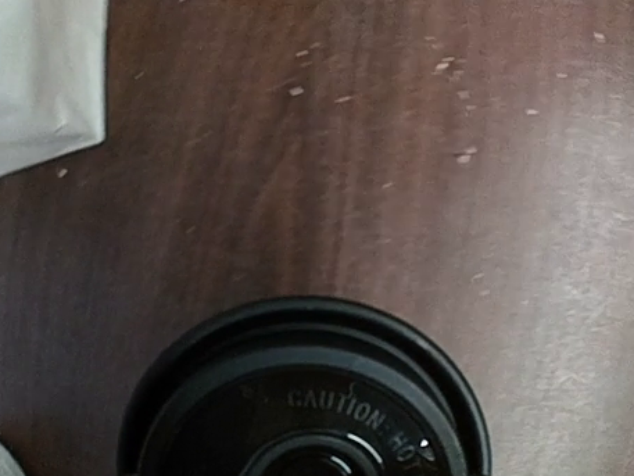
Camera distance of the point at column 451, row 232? Around 8.5 in.
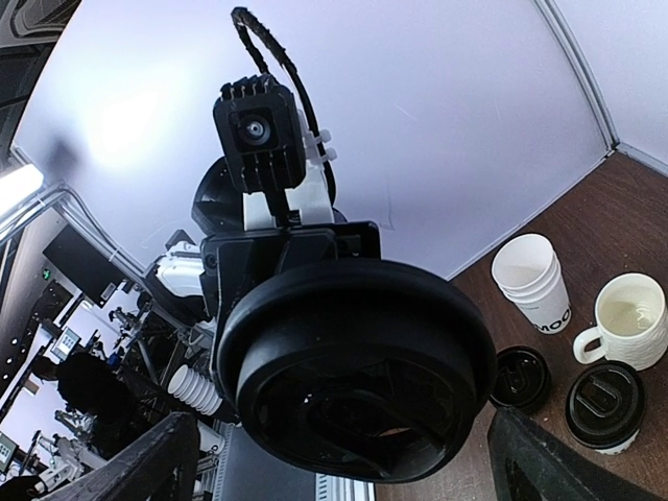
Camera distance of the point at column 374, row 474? Around 4.1 in.
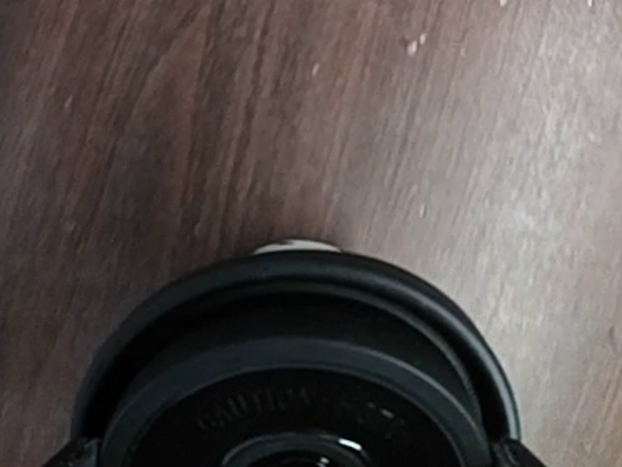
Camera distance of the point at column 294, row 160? Around 8.5 in.
